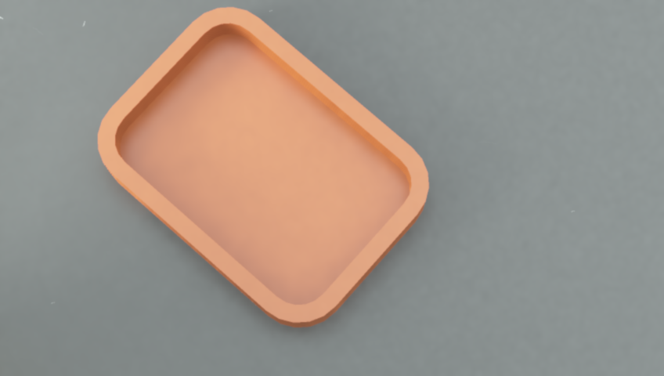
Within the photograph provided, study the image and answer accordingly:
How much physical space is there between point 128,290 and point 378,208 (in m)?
0.107

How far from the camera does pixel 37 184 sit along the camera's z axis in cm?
57.2

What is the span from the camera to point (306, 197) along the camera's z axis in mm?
567

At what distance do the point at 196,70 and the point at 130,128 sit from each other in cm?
3.7

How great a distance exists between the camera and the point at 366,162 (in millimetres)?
570

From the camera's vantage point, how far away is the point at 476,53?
22.98 inches

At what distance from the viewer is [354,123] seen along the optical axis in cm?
56.5

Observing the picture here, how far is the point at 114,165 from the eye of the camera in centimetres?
55.7

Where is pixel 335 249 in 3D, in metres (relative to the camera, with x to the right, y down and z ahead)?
(0.001, 0.025, 0.562)

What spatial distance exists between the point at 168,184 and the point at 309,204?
5.9 cm

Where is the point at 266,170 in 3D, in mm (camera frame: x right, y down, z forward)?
(-27, -7, 570)

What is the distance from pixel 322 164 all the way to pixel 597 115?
117 mm

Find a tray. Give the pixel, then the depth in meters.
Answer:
(264, 166), 0.570 meters

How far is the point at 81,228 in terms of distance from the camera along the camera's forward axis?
568 mm

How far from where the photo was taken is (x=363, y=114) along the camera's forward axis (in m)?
0.561
